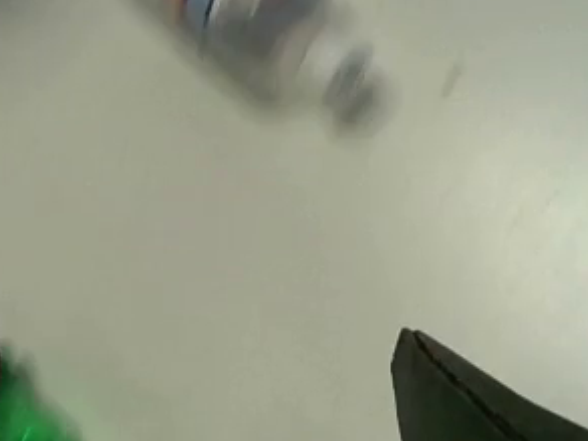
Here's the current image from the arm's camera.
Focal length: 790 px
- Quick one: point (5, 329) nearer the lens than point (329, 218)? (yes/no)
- No
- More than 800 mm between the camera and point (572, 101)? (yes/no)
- No
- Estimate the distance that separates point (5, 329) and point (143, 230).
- Best guess: 111 mm.
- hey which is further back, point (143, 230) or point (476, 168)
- The farther one is point (143, 230).
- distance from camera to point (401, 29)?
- I'd estimate 415 mm.
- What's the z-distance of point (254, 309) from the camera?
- About 406 mm.
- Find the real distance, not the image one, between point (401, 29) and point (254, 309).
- Around 162 mm, point to point.
